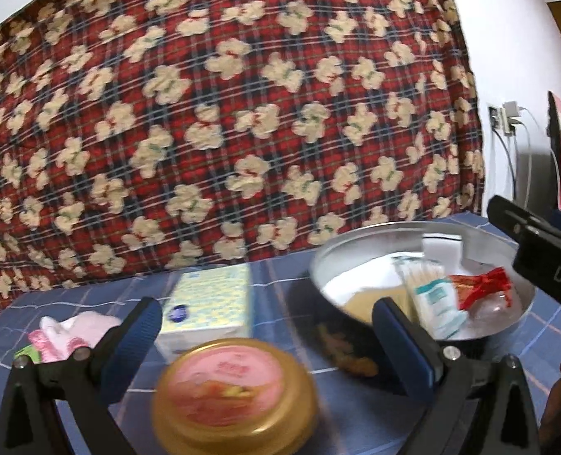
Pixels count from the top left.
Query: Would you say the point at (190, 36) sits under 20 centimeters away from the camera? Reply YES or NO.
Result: NO
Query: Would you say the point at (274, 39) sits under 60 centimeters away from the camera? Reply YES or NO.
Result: YES
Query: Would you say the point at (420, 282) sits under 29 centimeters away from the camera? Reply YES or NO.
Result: YES
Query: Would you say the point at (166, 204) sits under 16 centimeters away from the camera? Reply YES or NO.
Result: NO
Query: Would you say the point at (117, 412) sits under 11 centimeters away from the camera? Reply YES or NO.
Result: NO
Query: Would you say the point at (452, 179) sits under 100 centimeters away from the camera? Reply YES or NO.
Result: YES
